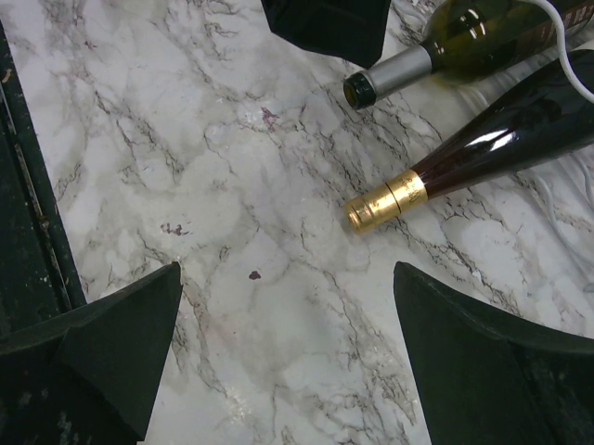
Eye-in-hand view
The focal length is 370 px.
Cropping away the lower part of the picture bit by bit, which of the gold foil at (401,194) or the bottle at (475,37) is the last to remain?
a: the gold foil
b: the bottle
-> b
In a Cartesian frame with y pointing up over the image, would subtracting the y of the gold foil at (401,194) from the y of the bottle at (475,37) give a negative or positive number?
a: negative
b: positive
-> b
